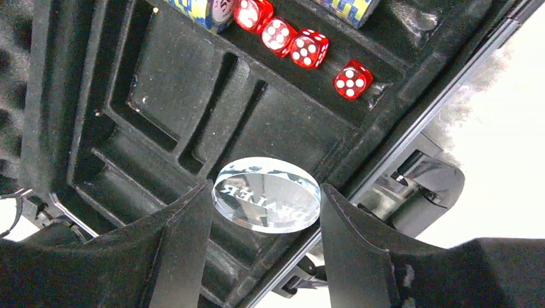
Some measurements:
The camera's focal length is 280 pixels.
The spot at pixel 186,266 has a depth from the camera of 9.6 centimetres.
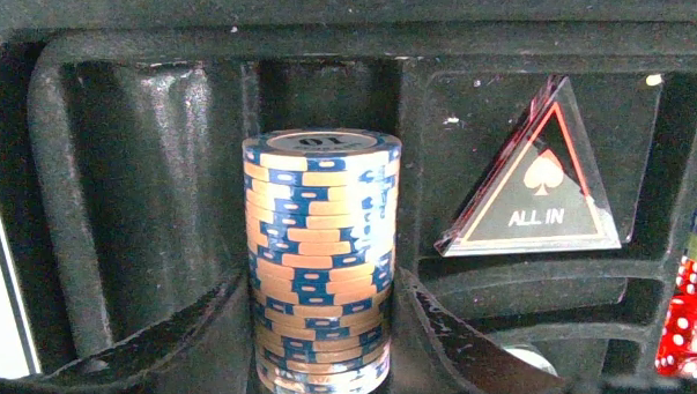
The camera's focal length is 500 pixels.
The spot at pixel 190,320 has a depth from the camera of 9.6 centimetres.
